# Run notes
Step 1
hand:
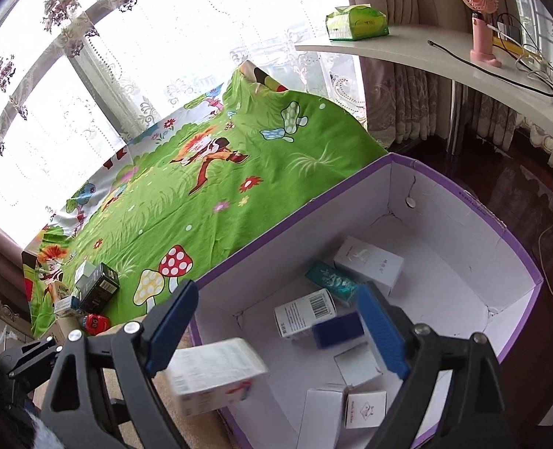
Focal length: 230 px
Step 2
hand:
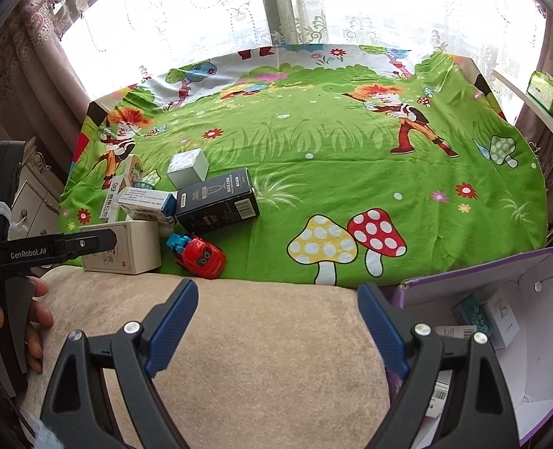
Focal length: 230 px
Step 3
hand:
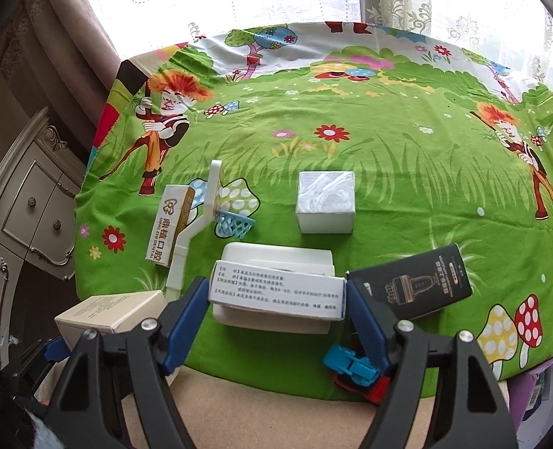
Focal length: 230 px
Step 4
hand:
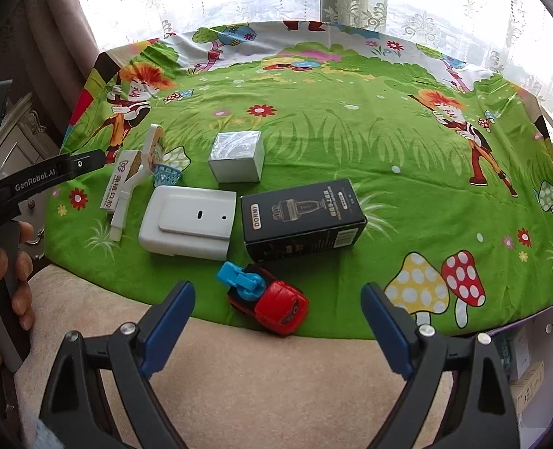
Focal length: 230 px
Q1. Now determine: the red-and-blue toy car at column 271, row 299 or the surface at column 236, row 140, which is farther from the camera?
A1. surface at column 236, row 140

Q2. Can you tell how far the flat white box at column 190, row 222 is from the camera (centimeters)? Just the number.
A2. 17.5

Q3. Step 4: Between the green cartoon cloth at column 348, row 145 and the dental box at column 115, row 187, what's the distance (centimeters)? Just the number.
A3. 27.1

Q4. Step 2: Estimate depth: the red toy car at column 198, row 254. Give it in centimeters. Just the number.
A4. 19.0

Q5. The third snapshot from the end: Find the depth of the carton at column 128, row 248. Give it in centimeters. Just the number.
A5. 18.2

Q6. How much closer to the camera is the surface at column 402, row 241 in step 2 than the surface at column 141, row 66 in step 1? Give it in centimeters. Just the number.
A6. 29.7

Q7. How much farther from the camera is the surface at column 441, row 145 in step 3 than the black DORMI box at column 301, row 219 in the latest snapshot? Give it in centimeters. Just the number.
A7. 5.8

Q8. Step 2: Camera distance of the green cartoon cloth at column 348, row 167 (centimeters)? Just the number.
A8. 26.2

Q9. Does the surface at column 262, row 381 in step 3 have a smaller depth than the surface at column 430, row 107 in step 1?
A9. Yep

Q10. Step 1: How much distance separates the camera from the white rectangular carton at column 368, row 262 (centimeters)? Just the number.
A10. 25.8

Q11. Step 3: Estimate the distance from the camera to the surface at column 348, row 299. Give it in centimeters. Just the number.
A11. 10.7

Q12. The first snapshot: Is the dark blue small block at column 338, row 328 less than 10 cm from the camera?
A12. Nope

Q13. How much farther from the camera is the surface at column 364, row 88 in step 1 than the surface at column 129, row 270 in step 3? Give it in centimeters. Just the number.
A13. 55.0

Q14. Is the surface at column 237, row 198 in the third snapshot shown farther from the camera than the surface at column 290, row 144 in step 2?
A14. Nope

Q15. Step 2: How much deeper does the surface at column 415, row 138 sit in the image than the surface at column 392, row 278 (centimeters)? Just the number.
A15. 9.6

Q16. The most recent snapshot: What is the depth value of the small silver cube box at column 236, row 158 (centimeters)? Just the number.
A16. 18.9

